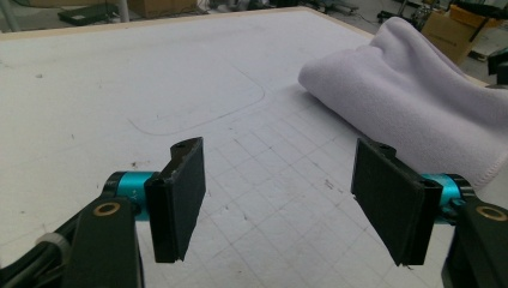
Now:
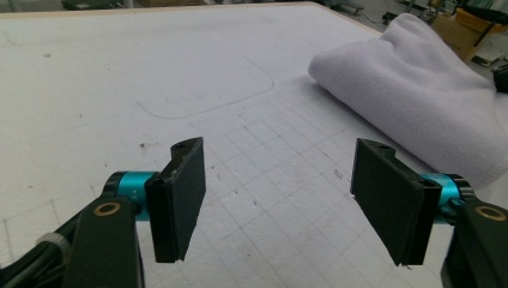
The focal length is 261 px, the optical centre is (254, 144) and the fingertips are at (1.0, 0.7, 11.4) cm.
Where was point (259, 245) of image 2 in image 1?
[249, 261]
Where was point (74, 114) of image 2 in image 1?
[66, 135]
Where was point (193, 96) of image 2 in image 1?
[184, 111]
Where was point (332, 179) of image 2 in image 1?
[323, 190]
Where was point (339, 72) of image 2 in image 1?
[327, 82]
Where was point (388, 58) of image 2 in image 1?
[377, 65]
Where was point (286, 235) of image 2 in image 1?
[277, 250]
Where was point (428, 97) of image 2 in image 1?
[413, 108]
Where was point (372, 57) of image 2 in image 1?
[360, 65]
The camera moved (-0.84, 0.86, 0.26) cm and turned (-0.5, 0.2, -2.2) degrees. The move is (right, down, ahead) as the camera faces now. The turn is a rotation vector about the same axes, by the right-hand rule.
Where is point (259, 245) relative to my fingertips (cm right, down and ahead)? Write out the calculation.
In image 1: (249, 261)
Lens distortion: small
Without the rotation = (249, 261) rotated by (0.5, -0.2, 2.2) degrees = (244, 258)
Disparity in x = 244 − 259 = -15 px
Pixels from centre = 244 − 254 = -10 px
Depth = (focal length × move right − pixels from centre × move ahead) / disparity = (261 × (-0.84) − (-10) × 0.26) / (-15) = (-219.24 − (-2.6)) / (-15) = -216.64 / (-15) = 14.4 cm
Right of the camera = (x − centre x) × depth / focal length = (259 − 254) × 14.4 / 261 = 0.3 cm
Down from the camera = (y − centre y) × depth / focal length = (245 − 144) × 14.4 / 261 = 5.6 cm
Offset = (right, down, depth) − fingertips = (0.3, 5.6, 14.4) − (1.0, 0.7, 11.4) = (-0.7, 4.9, 3.0) cm
Between the fingers? no
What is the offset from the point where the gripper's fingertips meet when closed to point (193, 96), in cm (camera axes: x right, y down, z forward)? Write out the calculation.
In image 1: (184, 111)
Lens distortion: small
Without the rotation = (184, 111) rotated by (0.5, -0.2, 2.2) degrees = (184, 106)
Disparity in y = 106 − 96 = 10 px
Pixels from centre = 106 − 144 = -38 px
Depth = (focal length × move down − pixels from centre × move ahead) / disparity = (261 × 0.86 − (-38) × 0.26) / 10 = (224.46 − (-9.88)) / 10 = 234.34 / 10 = 23.4 cm
Right of the camera = (x − centre x) × depth / focal length = (193 − 254) × 23.4 / 261 = -5.5 cm
Down from the camera = (y − centre y) × depth / focal length = (96 − 144) × 23.4 / 261 = -4.3 cm
Offset = (right, down, depth) − fingertips = (-5.5, -4.3, 23.4) − (1.0, 0.7, 11.4) = (-6.5, -5.0, 12.0) cm
Between the fingers? no
